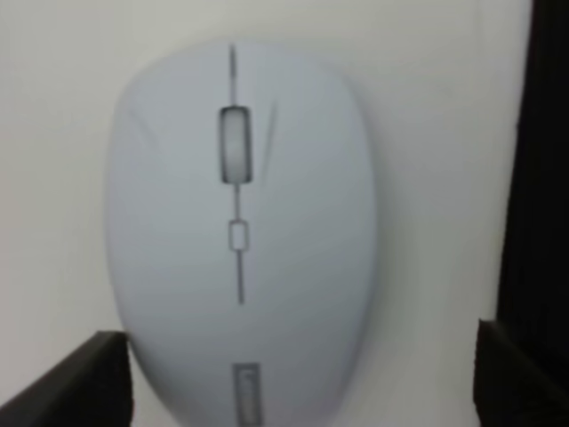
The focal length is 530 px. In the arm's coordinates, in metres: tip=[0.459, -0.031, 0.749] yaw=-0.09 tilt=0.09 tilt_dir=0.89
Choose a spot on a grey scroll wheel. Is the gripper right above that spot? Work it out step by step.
Grey scroll wheel: pixel (236, 145)
Where the gripper would land: (302, 350)
Gap right in the image ≈ -0.013 m
Gap up in the image ≈ 0.046 m
Image right, in the arm's axes = (cos(yaw), sin(yaw)) = (cos(-0.09), sin(-0.09)) = (0.996, -0.090)
Image up, in the arm's axes = (-sin(yaw), cos(yaw)) = (0.090, 0.996)
Move = gap right × image right + gap up × image up = -0.013 × (0.996, -0.090) + 0.046 × (0.090, 0.996) = (-0.009, 0.047) m
New position = tip + move = (0.459, -0.031) + (-0.009, 0.047) = (0.450, 0.016) m
Distance to move = √((-0.009)² + 0.047²) = 0.048 m
Lined up (within 0.02 m)? 0.048 ≥ 0.02, so no
